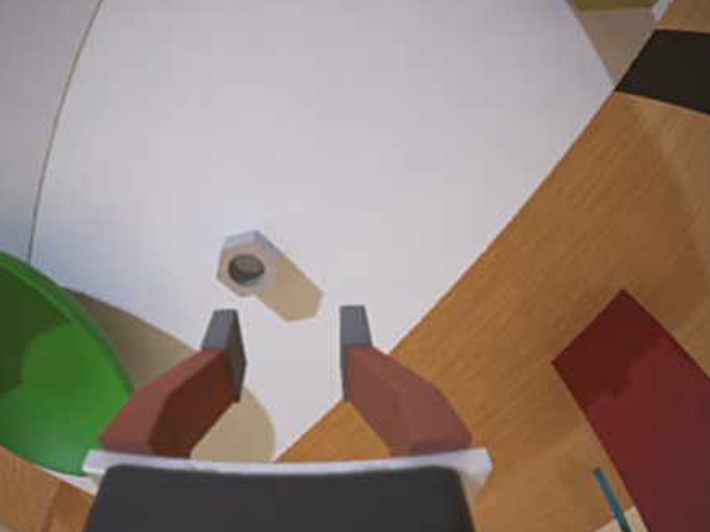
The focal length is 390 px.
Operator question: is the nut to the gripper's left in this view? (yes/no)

Yes

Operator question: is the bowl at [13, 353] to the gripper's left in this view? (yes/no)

Yes

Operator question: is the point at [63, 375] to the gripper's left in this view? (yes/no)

Yes

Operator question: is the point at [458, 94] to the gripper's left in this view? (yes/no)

No

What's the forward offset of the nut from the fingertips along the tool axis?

The nut lies ahead of the gripper tips, along the gripper axis, by 6.1cm.

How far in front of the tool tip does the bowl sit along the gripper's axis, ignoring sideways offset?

The gripper's remaining advance to be level with the bowl is 6.0cm.

